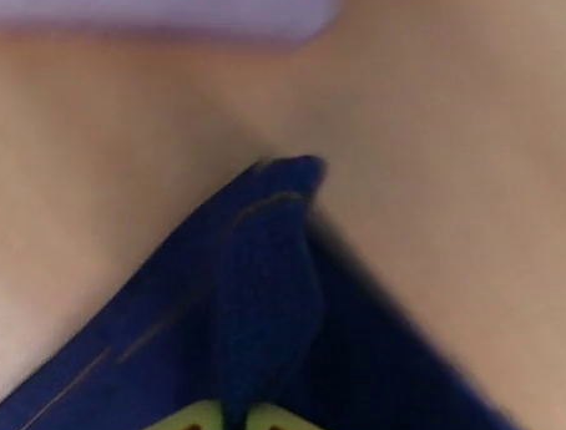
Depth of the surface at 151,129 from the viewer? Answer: 18.6 centimetres
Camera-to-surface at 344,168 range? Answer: 20.5 centimetres
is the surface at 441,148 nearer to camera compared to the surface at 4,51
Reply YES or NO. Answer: NO
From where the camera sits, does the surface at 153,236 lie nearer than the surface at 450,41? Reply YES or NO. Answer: YES
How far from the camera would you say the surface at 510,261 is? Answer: 22.8 centimetres
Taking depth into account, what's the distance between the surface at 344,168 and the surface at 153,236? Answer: 7.8 centimetres
